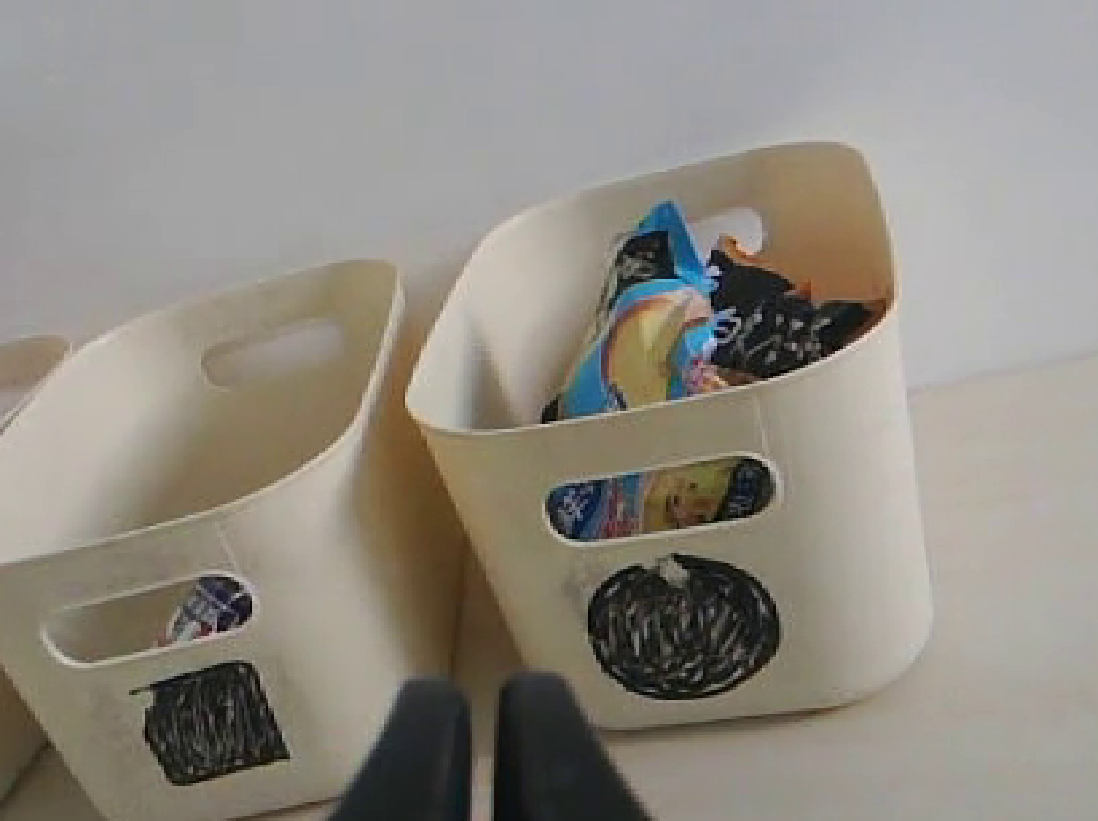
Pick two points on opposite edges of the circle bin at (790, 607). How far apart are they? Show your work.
Physical size: about 15.8 cm
Opposite edges: (458, 502), (906, 402)
Apparent size = sqrt((906 - 458)^2 + (502 - 402)^2) = 459 px
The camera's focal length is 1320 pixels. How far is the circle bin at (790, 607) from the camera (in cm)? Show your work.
Distance = focal length * physical size / apparent size = 1320 * 15.8 / 459 = 45.4 cm
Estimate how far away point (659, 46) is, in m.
0.610
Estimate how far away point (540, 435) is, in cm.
43.7
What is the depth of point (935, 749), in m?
0.451
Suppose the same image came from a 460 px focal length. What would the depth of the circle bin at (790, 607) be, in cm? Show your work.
Distance = focal length * physical size / apparent size = 460 * 15.8 / 459 = 15.8 cm
